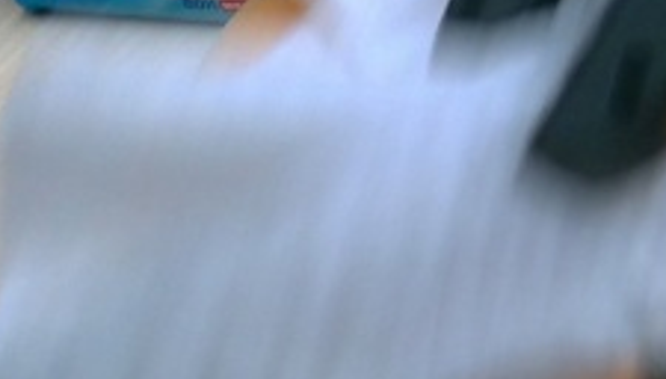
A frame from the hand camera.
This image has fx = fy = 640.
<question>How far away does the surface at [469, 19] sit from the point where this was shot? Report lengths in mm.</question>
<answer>Somewhere near 60 millimetres.</answer>
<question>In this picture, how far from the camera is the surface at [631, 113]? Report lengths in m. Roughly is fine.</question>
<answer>0.05 metres or so.</answer>
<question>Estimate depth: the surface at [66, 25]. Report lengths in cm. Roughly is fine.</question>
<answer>Around 28 centimetres.</answer>
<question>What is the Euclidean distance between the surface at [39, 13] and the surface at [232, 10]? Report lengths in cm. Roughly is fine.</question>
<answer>Looks like 9 centimetres.</answer>
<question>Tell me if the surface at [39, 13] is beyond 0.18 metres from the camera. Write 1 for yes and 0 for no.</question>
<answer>1</answer>
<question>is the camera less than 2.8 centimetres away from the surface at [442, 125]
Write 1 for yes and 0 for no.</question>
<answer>0</answer>
